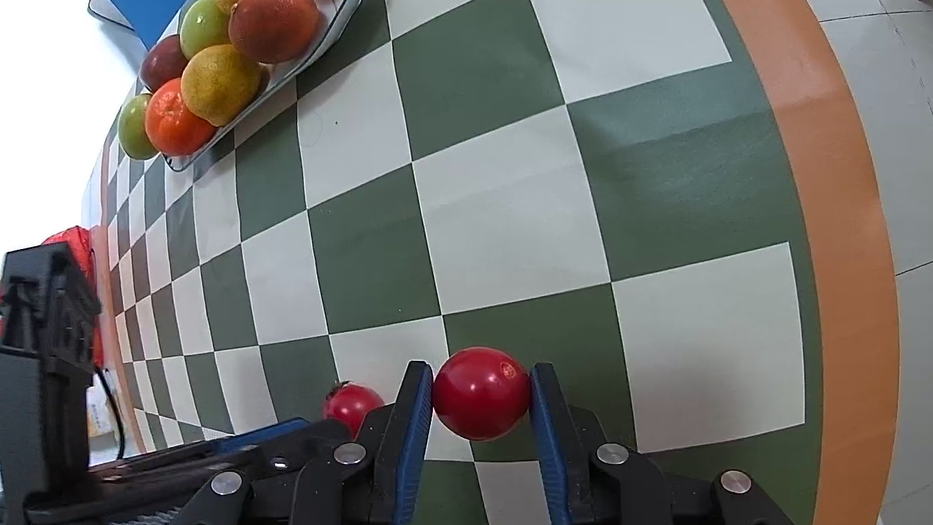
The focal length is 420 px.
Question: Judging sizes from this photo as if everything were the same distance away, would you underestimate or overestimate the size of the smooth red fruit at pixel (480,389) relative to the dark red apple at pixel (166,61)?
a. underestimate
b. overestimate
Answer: b

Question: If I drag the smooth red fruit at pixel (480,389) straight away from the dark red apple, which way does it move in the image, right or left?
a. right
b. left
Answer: a

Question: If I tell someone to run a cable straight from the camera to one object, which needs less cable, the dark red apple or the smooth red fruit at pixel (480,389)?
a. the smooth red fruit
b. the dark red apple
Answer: a

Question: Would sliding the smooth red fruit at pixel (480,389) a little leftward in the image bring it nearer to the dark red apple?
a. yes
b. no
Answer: a

